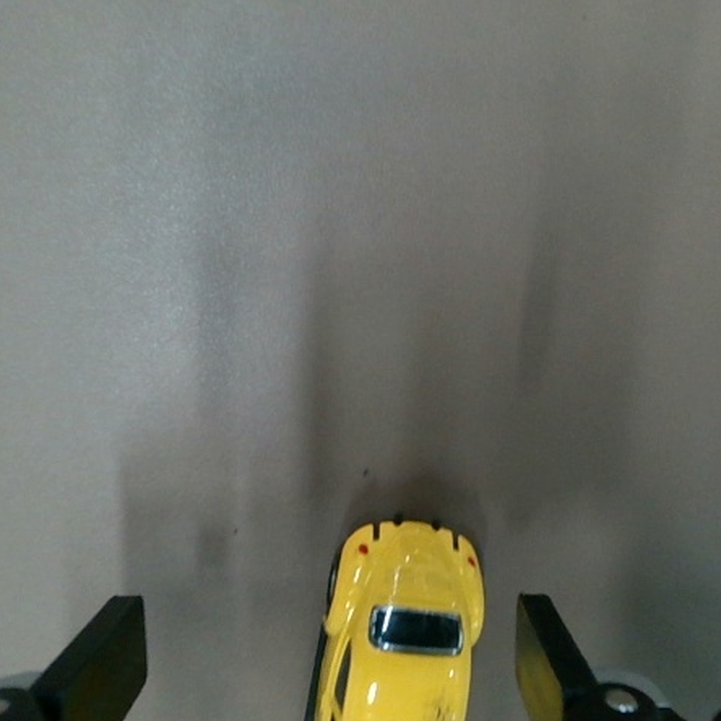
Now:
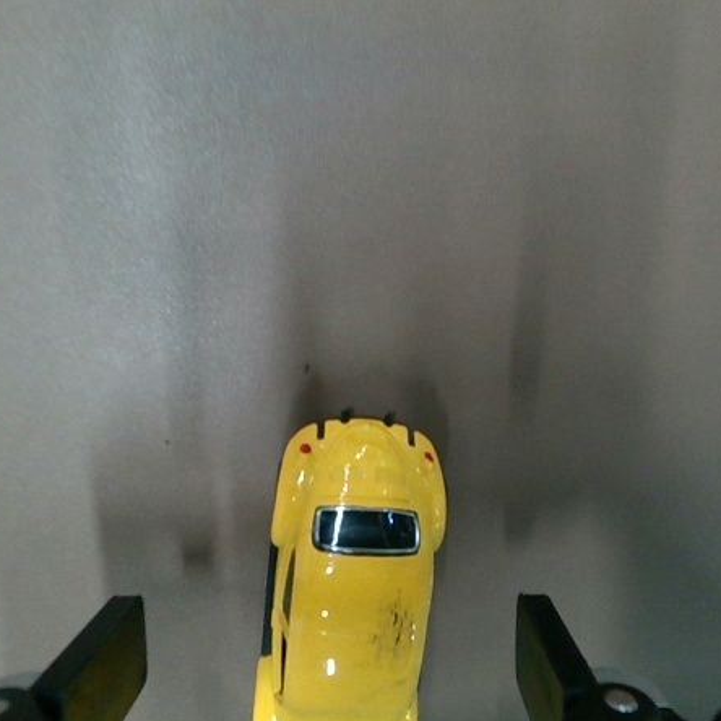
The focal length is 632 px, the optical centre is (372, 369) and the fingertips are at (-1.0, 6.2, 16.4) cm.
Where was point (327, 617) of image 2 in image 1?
[377, 710]
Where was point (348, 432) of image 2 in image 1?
[400, 535]
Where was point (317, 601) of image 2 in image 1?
[369, 694]
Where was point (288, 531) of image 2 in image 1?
[344, 623]
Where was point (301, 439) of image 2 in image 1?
[359, 538]
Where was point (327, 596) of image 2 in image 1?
[378, 689]
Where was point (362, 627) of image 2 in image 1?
[409, 720]
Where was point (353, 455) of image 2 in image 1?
[404, 558]
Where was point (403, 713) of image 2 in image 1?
out of view
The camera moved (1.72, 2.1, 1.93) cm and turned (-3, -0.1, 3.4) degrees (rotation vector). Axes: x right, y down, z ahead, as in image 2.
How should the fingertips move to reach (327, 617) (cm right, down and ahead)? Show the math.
Same point in image 1: (377, 710)
Lens distortion: small
Corrected for the turn = (377, 710) rotated by (3, 0.1, -3.4) degrees = (397, 668)
Parallax in x = 397 - 327 = 70 px
Pixels from centre = 397 - 372 = 25 px
Depth = (focal length * move right - pixels from centre * move ahead) / parallax = (632 * 1.72 - 25 * 1.93) / 70 = (1087.04 - 48.25) / 70 = 1038.79 / 70 = 14.8 cm
Right of the camera = (x - centre x) * depth / focal length = (327 - 372) * 14.8 / 632 = -1.1 cm
Down from the camera = (y - centre y) * depth / focal length = (617 - 369) * 14.8 / 632 = 5.8 cm
From the fingertips = (right, down, depth) - fingertips = (-1.1, 5.8, 14.8) - (-1.0, 6.2, 16.4) = (-0.1, -0.4, -1.6) cm
Between the fingers? yes
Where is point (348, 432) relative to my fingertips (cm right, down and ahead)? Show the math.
Same point in image 1: (400, 535)
Lens distortion: small
Corrected for the turn = (400, 535) rotated by (3, 0.1, -3.4) degrees = (409, 498)
Parallax in y = 498 - 432 = 66 px
Pixels from centre = 498 - 369 = 129 px
Depth = (focal length * move down - pixels from centre * move ahead) / parallax = (632 * 2.1 - 129 * 1.93) / 66 = (1327.2 - 248.97) / 66 = 1078.23 / 66 = 16.3 cm
Right of the camera = (x - centre x) * depth / focal length = (348 - 372) * 16.3 / 632 = -0.6 cm
Down from the camera = (y - centre y) * depth / focal length = (432 - 369) * 16.3 / 632 = 1.6 cm
From the fingertips = (right, down, depth) - fingertips = (-0.6, 1.6, 16.3) - (-1.0, 6.2, 16.4) = (0.4, -4.6, -0.1) cm
Between the fingers? no
